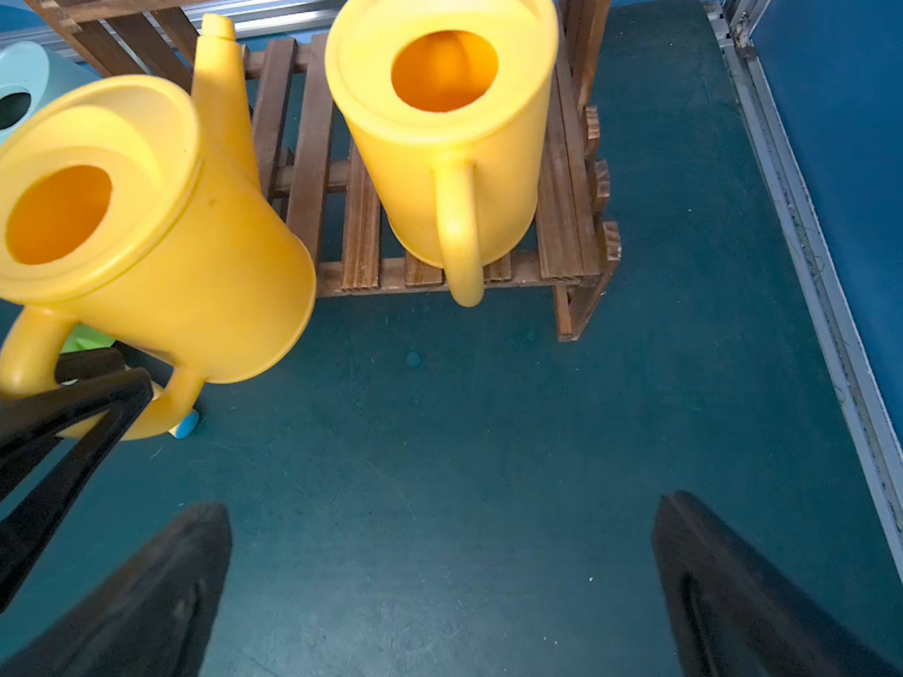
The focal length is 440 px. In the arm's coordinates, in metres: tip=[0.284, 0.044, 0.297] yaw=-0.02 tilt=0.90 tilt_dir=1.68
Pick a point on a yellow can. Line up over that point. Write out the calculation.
Yellow can: pixel (145, 231)
Going straight down, the gripper lands at: (483, 518)
Gap right in the picture ≈ -0.101 m
Gap up in the picture ≈ 0.086 m
Picture right, in the arm's axes = (cos(yaw), sin(yaw)) = (cos(-0.02), sin(-0.02)) = (1.000, -0.020)
Picture up, in the arm's axes = (-sin(yaw), cos(yaw)) = (0.020, 1.000)
Move = gap right × picture right + gap up × picture up = -0.101 × (1.000, -0.020) + 0.086 × (0.020, 1.000) = (-0.099, 0.088) m
New position = tip + move = (0.284, 0.044) + (-0.099, 0.088) = (0.185, 0.132) m
Distance to move = √((-0.099)² + 0.088²) = 0.132 m
Already lined up (within 0.02 m)? 0.132 ≥ 0.02, so no
